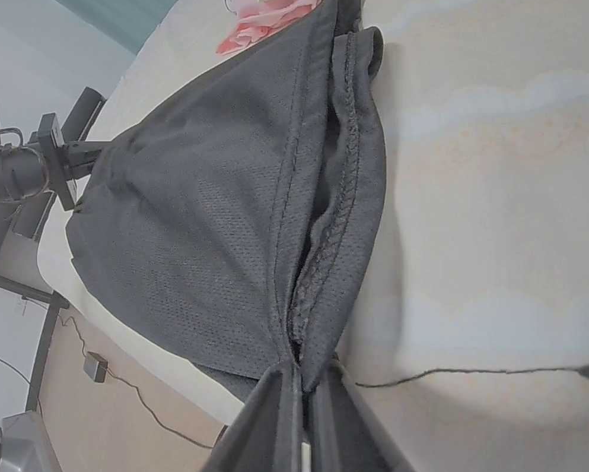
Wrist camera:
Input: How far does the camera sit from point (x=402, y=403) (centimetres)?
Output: 8.3
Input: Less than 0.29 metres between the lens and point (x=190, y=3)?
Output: no
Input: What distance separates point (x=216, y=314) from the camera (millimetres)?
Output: 125
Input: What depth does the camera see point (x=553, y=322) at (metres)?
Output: 0.063
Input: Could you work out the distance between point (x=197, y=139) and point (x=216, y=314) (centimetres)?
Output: 11.0
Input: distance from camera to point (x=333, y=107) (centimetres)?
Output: 12.4
